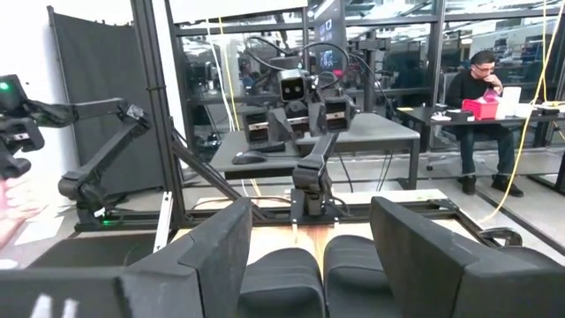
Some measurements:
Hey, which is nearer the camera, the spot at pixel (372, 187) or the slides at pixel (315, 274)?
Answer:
slides at pixel (315, 274)
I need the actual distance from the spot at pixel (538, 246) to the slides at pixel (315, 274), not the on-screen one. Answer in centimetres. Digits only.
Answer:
250.6
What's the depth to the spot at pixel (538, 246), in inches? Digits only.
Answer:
79.2
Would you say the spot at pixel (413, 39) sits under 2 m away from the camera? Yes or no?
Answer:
no
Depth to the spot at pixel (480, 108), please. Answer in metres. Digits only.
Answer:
2.329
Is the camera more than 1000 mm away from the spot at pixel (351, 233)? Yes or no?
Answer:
no
